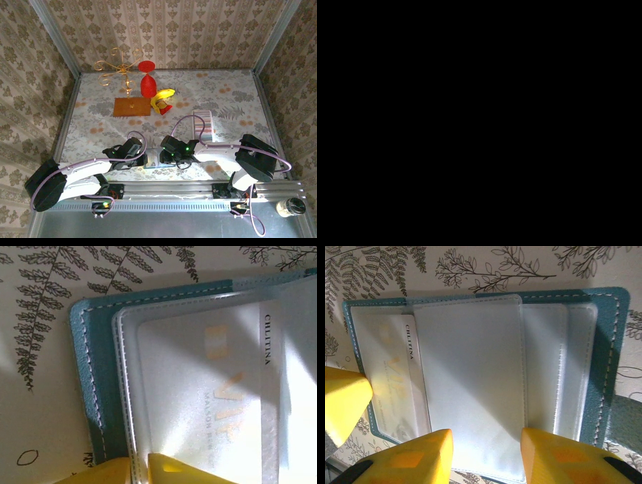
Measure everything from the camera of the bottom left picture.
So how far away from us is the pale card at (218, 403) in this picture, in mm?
106 millimeters
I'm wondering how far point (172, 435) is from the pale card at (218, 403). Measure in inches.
0.9 inches
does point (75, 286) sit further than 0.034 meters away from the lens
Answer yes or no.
yes
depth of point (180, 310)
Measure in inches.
3.7 inches
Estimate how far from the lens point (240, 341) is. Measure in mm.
107 millimeters
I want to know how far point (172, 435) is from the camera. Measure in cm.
9.7 centimeters
